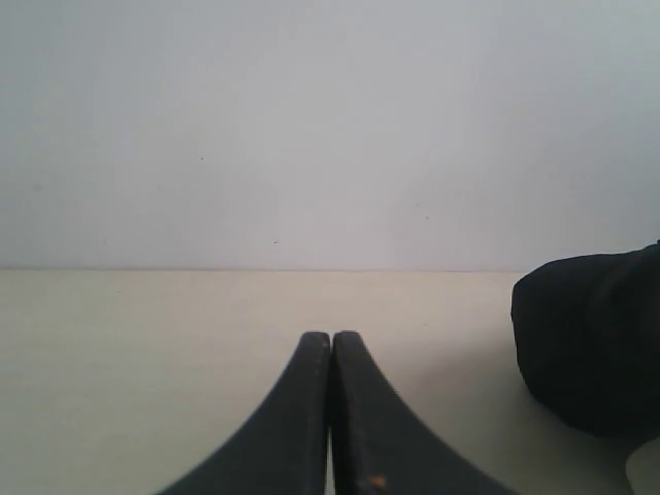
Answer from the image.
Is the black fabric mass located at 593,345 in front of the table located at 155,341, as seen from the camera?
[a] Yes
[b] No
a
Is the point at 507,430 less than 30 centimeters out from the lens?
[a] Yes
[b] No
b
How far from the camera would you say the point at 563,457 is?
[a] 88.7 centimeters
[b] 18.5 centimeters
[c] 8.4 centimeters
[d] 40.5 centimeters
d
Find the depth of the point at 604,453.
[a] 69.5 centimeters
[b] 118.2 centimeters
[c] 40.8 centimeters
c
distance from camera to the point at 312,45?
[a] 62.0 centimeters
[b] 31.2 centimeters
a
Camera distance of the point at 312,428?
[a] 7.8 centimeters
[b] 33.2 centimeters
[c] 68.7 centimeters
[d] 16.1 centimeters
a
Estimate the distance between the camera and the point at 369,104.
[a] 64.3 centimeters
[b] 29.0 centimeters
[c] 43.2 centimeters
a
